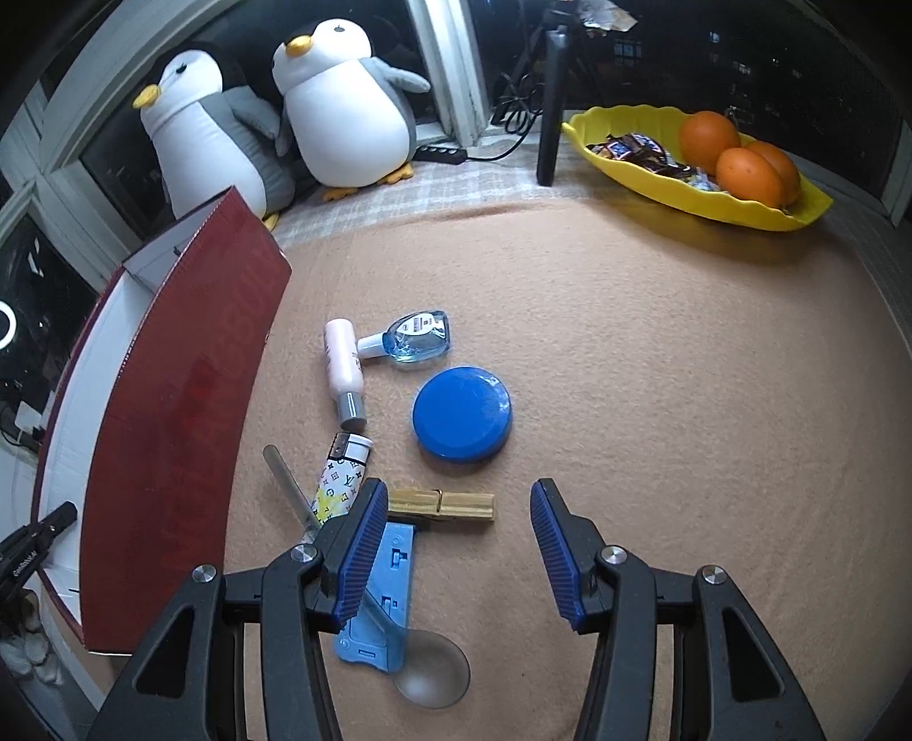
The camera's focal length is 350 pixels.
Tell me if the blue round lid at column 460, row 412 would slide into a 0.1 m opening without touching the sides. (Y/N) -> Y
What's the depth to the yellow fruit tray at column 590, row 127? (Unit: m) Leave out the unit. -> 0.256
